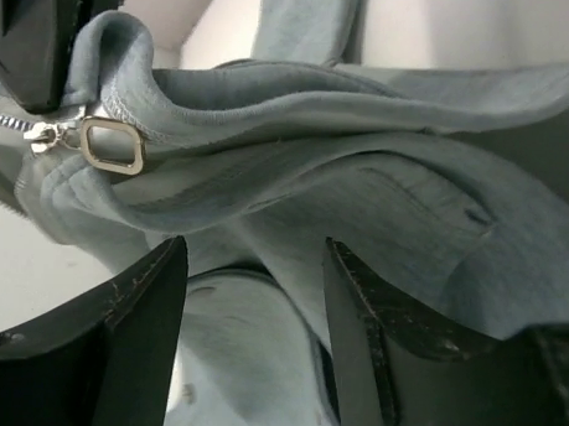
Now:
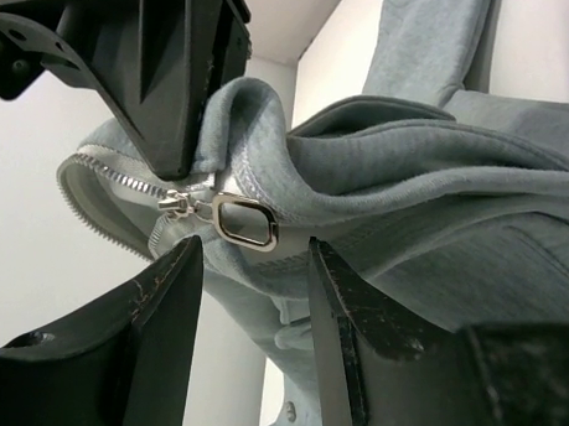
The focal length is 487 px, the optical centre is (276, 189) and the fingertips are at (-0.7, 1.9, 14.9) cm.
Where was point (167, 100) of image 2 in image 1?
[33, 34]
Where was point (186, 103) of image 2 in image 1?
[53, 35]
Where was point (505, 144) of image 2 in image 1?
[361, 85]
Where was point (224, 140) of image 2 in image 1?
[95, 72]
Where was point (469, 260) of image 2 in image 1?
[341, 208]
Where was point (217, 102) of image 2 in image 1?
[86, 34]
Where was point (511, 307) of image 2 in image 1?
[381, 249]
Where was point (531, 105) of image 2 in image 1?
[398, 73]
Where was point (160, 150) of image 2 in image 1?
[27, 83]
